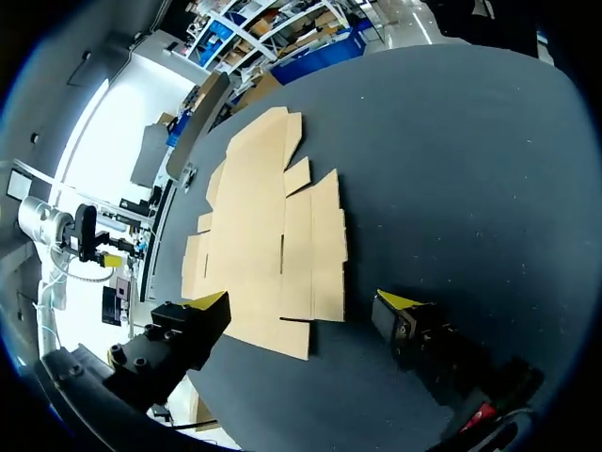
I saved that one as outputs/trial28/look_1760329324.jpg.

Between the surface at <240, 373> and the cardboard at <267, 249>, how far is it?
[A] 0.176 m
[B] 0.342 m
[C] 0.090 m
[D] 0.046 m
A
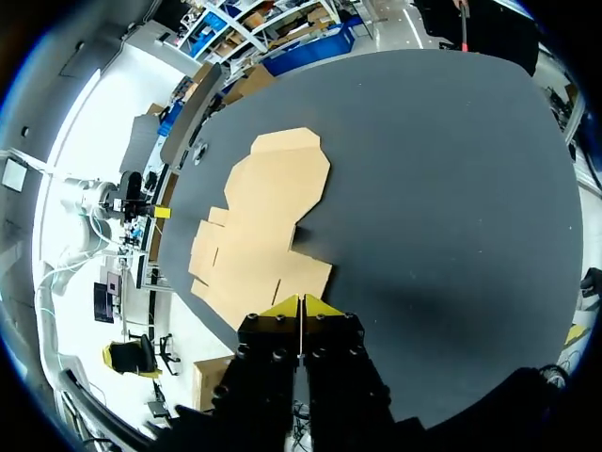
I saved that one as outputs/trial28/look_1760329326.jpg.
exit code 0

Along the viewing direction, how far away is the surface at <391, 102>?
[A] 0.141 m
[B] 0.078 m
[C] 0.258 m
C
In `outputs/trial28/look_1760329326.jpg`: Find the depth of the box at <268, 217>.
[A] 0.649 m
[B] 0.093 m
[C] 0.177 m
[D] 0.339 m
D
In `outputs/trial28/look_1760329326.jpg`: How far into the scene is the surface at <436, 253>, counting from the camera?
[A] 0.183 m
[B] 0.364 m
A
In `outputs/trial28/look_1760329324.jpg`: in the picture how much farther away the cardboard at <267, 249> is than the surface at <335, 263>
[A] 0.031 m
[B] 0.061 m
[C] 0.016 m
B
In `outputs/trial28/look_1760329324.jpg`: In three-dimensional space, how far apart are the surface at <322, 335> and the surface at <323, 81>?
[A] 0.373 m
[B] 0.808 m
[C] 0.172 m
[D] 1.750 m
A
